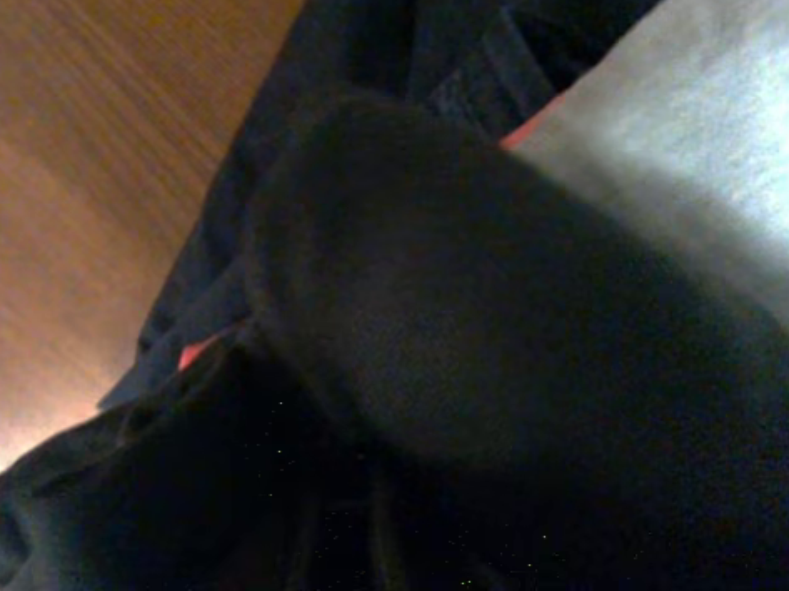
fingertip plane to the navy garment seen at (424, 50) (centimeters): 14.4
the navy garment seen at (424, 50) L/R of the jaws: right
wrist-cam vertical offset from the gripper's centerline to the navy garment seen at (424, 50) (centimeters; positive means up): 6.4
